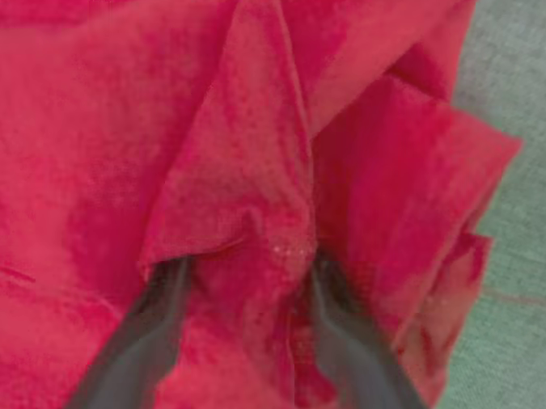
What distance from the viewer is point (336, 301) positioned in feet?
0.289

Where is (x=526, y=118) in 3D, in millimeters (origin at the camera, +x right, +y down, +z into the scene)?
(58, -20, 95)

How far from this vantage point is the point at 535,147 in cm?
9.6

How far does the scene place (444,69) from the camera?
0.281ft

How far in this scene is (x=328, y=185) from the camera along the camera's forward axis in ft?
0.313

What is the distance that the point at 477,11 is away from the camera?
89mm

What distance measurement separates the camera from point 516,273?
0.104 m

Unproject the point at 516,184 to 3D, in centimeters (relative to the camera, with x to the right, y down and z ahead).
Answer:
(5.8, -0.5, 9.9)

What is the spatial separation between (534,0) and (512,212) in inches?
1.90

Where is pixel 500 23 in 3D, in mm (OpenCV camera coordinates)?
(50, -40, 90)

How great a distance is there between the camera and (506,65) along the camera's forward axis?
0.092 m

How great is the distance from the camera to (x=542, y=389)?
0.373 feet

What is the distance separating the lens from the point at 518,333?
0.358 feet
